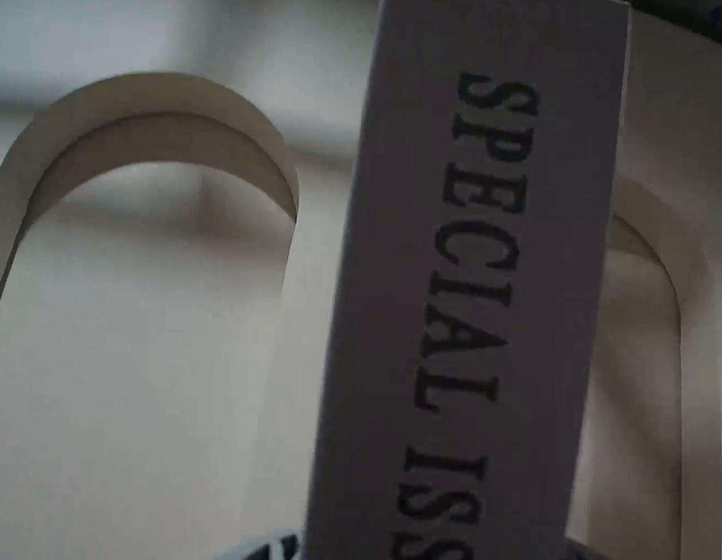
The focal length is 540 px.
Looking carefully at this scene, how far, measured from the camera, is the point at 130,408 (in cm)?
140.4

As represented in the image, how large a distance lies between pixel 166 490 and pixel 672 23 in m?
2.438

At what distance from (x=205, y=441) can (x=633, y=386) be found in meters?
1.302

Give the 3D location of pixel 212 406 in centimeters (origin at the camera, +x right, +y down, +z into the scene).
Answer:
(-40.1, 32.6, 143.0)

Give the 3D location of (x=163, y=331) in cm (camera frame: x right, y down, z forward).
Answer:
(-54.2, 13.1, 149.5)

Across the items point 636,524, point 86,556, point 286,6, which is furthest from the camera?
point 286,6

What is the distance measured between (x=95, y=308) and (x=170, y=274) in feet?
0.734

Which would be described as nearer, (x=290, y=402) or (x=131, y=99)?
(x=290, y=402)

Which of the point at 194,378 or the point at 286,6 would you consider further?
the point at 286,6

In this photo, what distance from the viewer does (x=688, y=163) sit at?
5.697ft

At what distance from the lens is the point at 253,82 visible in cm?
161.4

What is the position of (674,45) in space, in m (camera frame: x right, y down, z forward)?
(1.172, -0.928, 1.961)

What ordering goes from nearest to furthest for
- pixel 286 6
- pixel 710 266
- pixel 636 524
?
pixel 636 524 < pixel 710 266 < pixel 286 6

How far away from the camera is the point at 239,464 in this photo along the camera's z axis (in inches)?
54.21

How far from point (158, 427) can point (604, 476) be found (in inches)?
50.54

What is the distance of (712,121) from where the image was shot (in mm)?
1836

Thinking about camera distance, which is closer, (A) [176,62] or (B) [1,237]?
(B) [1,237]

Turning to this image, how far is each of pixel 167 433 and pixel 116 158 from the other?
2.787 ft

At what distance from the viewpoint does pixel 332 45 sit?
1.708 metres

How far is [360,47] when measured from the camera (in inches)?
67.58

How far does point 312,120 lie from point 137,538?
1209 millimetres

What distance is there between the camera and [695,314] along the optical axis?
5.336ft

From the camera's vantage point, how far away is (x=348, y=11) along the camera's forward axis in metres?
1.769
